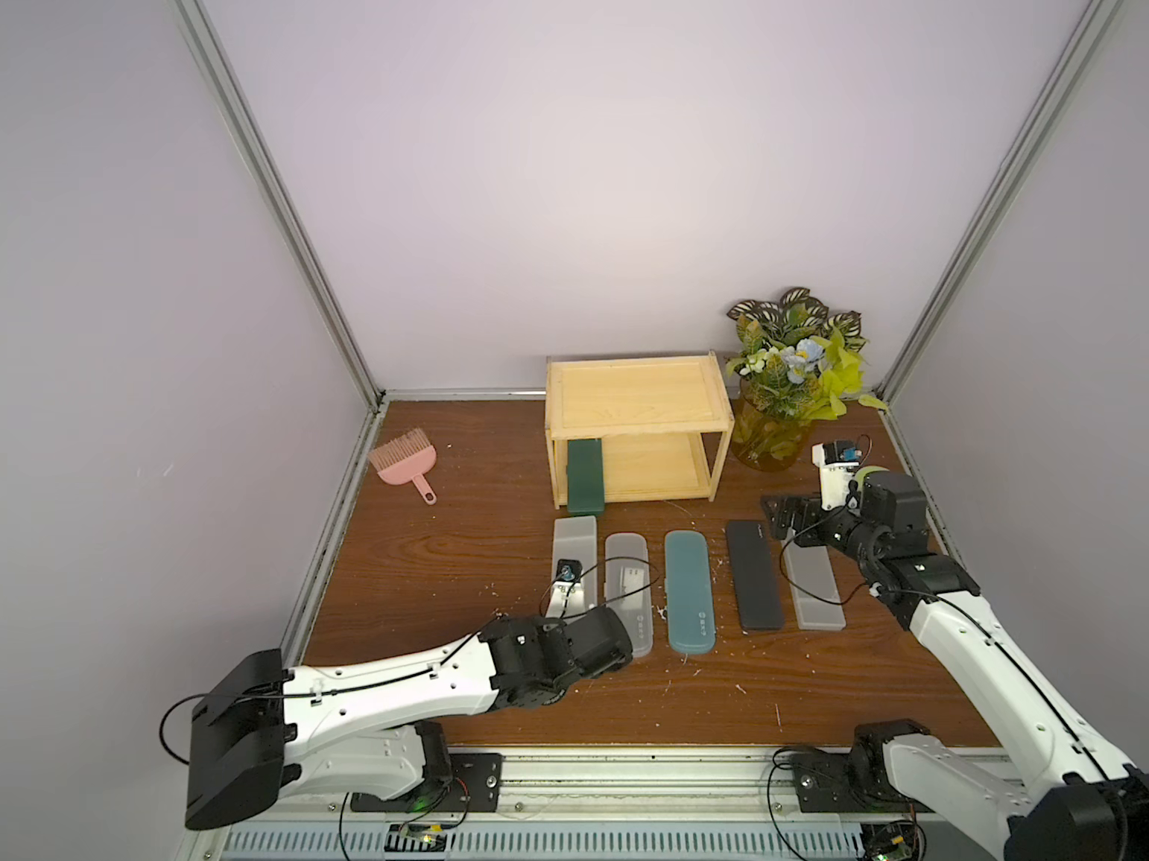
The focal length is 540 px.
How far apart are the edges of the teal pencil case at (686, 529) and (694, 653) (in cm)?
21.7
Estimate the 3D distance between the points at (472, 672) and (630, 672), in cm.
39.0
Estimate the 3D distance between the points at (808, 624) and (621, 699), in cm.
32.3
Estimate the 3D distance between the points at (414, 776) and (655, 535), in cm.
53.5
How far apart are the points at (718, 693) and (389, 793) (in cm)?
47.3
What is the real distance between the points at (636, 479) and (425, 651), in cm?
60.4
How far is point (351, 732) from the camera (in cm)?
45.4
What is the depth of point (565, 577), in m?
0.70
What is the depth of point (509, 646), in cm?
54.8
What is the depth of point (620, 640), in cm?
59.6
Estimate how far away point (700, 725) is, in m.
0.80
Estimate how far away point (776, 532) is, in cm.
74.3
